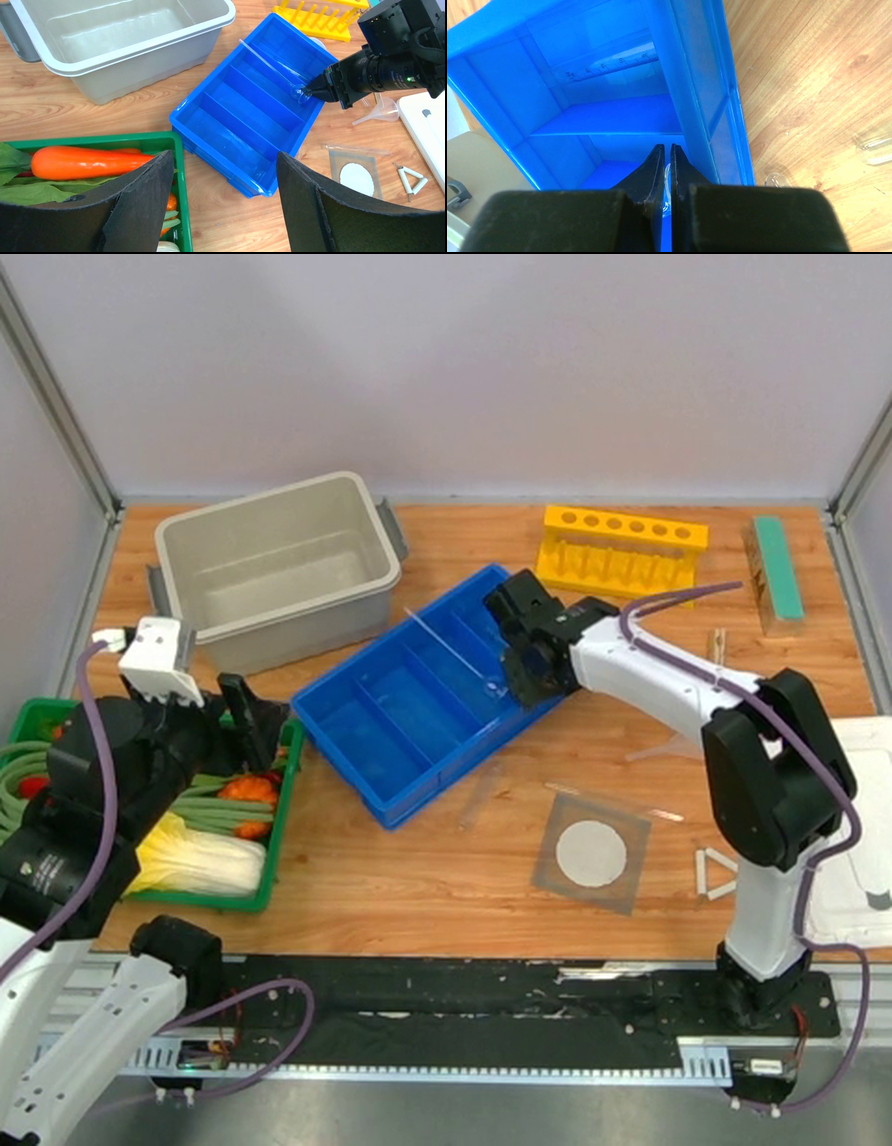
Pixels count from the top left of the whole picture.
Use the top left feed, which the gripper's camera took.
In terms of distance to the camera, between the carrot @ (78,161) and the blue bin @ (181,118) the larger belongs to the blue bin.
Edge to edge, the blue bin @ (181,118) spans 19.6 centimeters.
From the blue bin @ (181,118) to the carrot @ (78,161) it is 15.7 centimeters.
